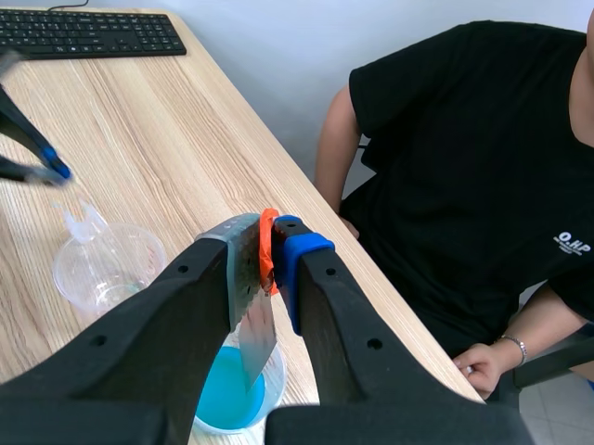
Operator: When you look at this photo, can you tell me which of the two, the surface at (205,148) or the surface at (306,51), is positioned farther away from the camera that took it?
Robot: surface at (306,51)
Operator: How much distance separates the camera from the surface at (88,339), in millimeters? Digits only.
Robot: 62
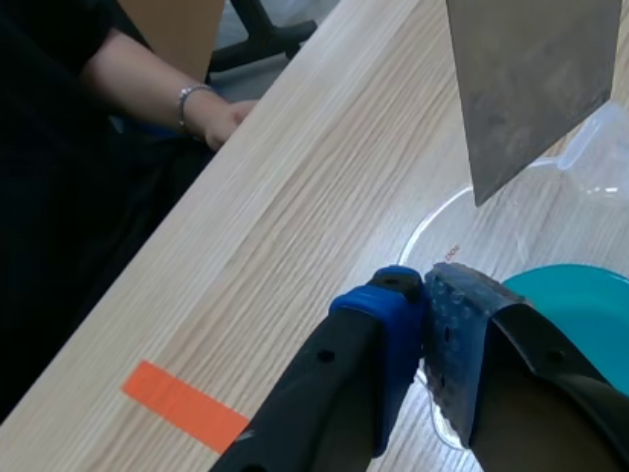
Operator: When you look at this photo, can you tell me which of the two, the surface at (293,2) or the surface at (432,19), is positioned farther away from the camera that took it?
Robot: surface at (293,2)
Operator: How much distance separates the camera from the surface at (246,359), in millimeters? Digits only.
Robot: 309
